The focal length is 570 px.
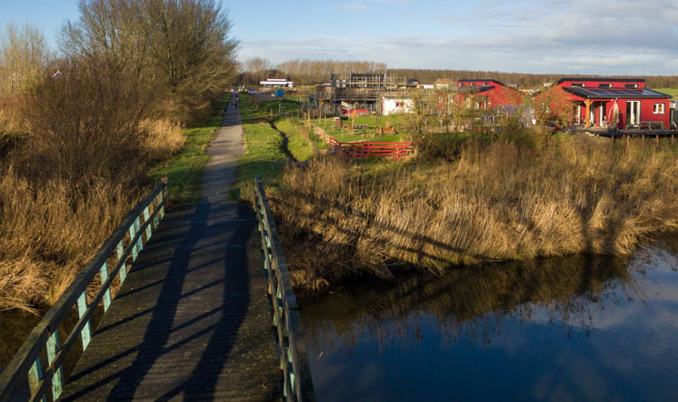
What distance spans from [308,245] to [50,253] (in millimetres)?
4880

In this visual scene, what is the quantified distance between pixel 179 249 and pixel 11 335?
9.75ft

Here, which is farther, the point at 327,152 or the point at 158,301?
the point at 327,152

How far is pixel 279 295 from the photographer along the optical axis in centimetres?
624

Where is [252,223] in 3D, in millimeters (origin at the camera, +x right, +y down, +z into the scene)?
(-1739, 448, 11523)

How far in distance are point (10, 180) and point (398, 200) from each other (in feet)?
26.7

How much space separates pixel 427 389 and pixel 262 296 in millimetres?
2929

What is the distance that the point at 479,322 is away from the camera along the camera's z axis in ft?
35.0

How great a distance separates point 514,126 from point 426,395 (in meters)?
14.8

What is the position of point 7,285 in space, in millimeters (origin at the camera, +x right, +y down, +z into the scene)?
(-5753, 1462, 10090)

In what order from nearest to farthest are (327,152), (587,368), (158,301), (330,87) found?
(158,301) → (587,368) → (327,152) → (330,87)

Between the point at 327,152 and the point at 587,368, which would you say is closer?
the point at 587,368

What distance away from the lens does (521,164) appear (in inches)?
686

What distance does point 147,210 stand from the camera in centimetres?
1103

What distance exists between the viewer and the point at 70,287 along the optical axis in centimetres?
573

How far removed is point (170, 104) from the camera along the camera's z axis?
29.4 m

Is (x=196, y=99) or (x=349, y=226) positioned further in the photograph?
(x=196, y=99)

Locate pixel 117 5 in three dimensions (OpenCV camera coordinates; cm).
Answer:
(-1190, -1050, 3103)

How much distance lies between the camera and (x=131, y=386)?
17.0 feet

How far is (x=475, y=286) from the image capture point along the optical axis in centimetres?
1211

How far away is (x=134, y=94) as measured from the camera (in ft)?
49.8

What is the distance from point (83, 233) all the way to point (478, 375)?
307 inches

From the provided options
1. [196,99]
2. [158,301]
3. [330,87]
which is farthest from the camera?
[330,87]
